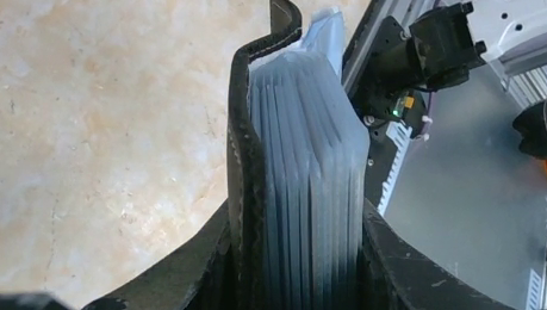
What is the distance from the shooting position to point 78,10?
0.437 metres

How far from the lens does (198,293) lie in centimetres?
8.3

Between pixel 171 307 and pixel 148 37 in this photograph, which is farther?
pixel 148 37

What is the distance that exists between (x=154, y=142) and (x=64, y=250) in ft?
0.381

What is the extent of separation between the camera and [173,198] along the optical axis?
0.455 metres

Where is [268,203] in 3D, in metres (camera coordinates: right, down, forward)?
(-0.001, 0.008, 0.086)

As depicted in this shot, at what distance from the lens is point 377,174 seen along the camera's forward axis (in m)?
0.625

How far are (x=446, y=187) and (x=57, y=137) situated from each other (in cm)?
52.3

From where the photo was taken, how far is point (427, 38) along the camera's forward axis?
0.571m

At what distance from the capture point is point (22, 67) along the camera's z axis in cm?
39.8

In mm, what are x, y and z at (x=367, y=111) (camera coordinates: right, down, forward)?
(118, -54, 635)

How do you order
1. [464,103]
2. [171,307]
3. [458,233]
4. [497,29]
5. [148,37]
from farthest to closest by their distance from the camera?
[464,103]
[458,233]
[497,29]
[148,37]
[171,307]

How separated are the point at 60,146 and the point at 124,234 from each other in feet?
0.279

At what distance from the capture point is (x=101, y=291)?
40.0 cm

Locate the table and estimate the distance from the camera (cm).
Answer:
(24, 118), 39.1 cm

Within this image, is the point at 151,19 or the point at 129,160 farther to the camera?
the point at 151,19

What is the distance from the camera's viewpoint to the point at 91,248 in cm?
40.2

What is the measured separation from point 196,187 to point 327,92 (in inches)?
14.98
